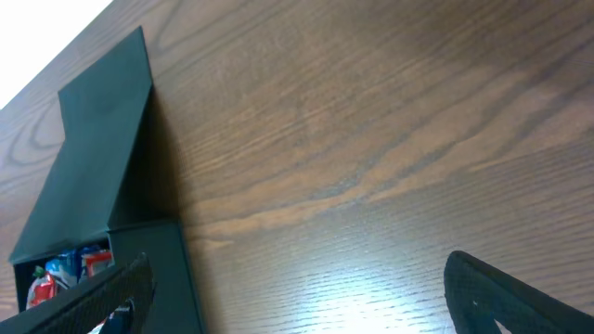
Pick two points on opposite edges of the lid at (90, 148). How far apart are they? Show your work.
Physical span ≈ 26.4 cm
Edges: (60, 250), (123, 41)
Span in the image = √((123 - 60)² + (250 - 41)²) = 218 px
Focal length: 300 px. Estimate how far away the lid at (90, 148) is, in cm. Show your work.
Distance from the camera = focal length · physical span / span in the image = 300 · 26.4 / 218 = 36.3 cm
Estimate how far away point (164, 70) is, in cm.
35.0
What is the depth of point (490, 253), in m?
0.202
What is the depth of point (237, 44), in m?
0.302
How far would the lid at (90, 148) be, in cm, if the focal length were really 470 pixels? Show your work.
Distance from the camera = focal length · physical span / span in the image = 470 · 26.4 / 218 = 56.9 cm
